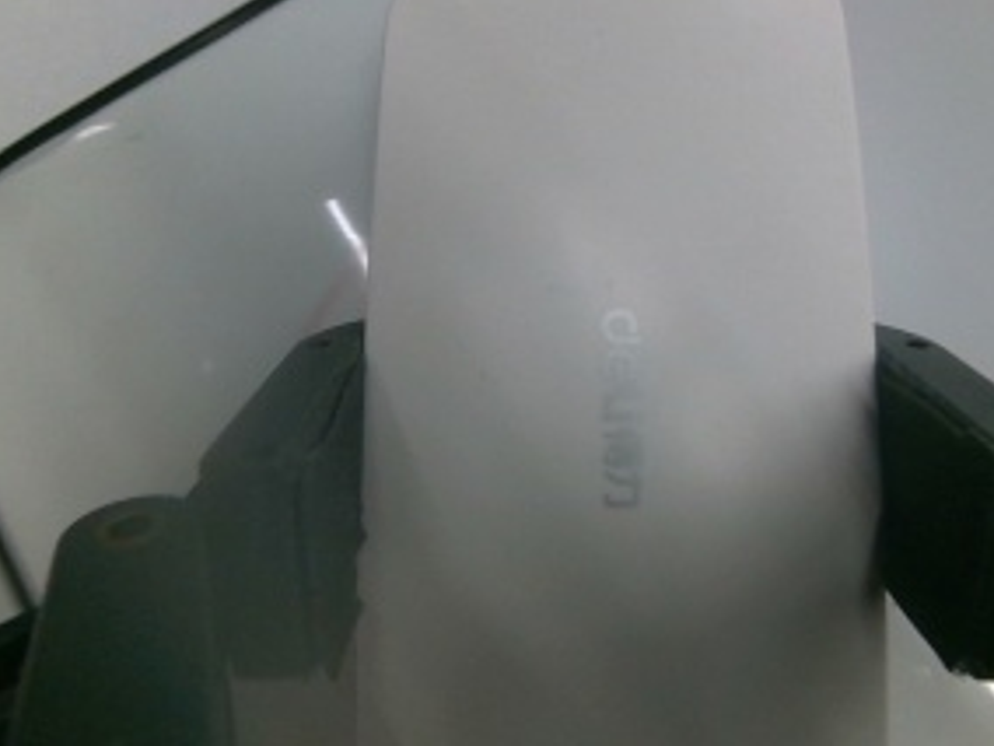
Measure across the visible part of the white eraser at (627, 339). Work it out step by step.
Physical size ≈ 5.8 cm
Opposite edges: (369, 339), (869, 339)
Apparent size = 869 - 369 = 500 px
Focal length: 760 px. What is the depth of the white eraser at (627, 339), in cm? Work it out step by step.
Depth = focal length × physical size / apparent size = 760 × 5.8 / 500 = 8.8 cm
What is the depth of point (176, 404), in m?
0.121
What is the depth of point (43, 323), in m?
0.125
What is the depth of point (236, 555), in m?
0.066
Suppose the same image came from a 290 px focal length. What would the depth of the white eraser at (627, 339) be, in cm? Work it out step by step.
Depth = focal length × physical size / apparent size = 290 × 5.8 / 500 = 3.4 cm
